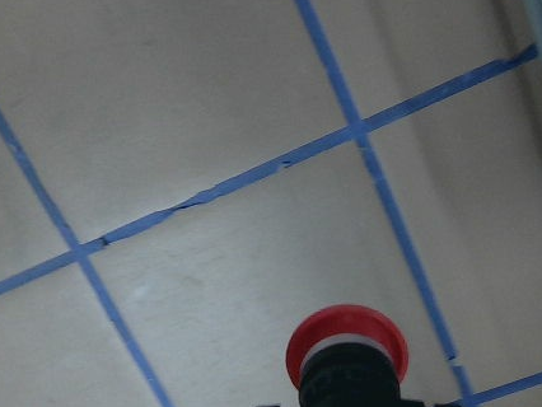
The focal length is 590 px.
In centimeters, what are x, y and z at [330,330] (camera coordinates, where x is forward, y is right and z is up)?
(19.2, 1.9, -4.2)

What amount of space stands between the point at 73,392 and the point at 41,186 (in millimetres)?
184

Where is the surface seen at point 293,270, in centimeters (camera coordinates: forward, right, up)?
(45.5, 1.7, -5.2)

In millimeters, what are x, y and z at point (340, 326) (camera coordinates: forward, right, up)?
(192, 23, -41)

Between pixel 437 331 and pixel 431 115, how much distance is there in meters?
0.170

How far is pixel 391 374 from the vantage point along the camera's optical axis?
16.8cm

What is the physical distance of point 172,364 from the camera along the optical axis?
1.626 ft

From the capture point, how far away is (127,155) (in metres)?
0.450

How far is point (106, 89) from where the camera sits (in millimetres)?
438

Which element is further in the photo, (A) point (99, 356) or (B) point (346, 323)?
(A) point (99, 356)

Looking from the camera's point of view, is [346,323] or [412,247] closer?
[346,323]

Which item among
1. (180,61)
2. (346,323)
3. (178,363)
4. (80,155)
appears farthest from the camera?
(178,363)

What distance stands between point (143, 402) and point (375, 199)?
26.9cm

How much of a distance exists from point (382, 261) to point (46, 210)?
26.3cm

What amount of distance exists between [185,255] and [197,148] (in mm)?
86

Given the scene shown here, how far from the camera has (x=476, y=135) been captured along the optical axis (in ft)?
1.329

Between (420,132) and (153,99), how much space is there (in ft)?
0.633

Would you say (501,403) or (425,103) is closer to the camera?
(425,103)

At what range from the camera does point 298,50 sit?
1.340 feet

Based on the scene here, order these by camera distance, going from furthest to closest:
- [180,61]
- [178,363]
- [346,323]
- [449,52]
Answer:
1. [178,363]
2. [180,61]
3. [449,52]
4. [346,323]

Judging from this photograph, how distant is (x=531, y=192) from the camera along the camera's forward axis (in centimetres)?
41.0

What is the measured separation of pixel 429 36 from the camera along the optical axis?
0.392 metres

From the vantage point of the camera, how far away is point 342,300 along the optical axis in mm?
456
